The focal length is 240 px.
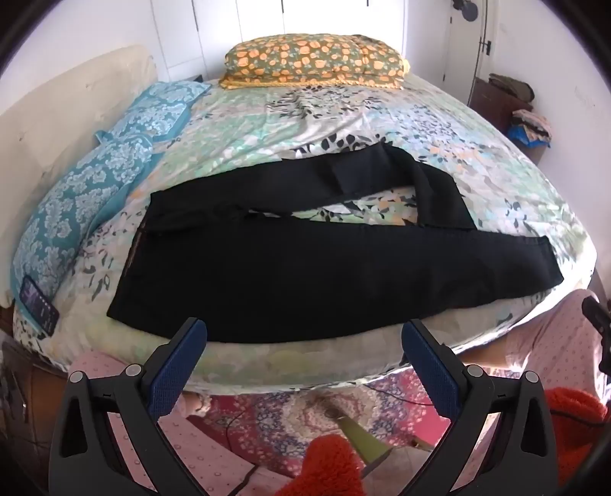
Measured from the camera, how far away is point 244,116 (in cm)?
77.9

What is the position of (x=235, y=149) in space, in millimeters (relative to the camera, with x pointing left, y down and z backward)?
(196, -299, -618)

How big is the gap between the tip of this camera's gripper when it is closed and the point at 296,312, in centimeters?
19.1

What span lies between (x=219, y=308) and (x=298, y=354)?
0.433ft

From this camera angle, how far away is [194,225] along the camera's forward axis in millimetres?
413

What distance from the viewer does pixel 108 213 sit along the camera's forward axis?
486 mm

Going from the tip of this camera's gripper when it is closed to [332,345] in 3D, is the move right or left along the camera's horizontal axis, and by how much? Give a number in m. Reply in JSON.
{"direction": "right", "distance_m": 0.040}

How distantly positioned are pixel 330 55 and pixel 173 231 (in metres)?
1.048

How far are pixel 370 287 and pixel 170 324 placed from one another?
12.11 inches

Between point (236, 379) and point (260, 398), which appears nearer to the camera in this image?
point (236, 379)

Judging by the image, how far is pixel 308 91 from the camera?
0.915 meters

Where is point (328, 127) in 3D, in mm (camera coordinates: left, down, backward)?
(-82, -393, -659)

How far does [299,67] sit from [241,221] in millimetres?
941

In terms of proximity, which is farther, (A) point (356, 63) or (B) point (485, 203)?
(A) point (356, 63)

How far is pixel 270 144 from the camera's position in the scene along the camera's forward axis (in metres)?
0.624

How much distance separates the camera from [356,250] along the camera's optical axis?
37.0 cm

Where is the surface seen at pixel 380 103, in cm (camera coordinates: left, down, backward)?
(-32.2, -61.3, -78.5)

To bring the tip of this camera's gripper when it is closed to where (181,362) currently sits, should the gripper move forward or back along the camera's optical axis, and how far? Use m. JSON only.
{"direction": "back", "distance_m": 0.049}

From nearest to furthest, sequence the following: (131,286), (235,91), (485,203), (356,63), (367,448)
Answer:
1. (367,448)
2. (131,286)
3. (485,203)
4. (356,63)
5. (235,91)

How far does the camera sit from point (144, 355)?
11.00 inches

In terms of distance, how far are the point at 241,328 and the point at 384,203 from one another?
1.157ft

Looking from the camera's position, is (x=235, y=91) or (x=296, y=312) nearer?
(x=296, y=312)

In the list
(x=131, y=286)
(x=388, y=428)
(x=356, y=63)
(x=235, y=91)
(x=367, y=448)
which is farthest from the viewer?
(x=235, y=91)

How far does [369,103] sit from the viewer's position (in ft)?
2.568

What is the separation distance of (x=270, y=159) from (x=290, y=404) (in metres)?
0.704

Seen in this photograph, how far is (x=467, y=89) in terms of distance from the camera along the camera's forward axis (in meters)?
1.783

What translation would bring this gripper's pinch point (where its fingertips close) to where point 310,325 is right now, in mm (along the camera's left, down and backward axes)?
(-11, 62, -173)
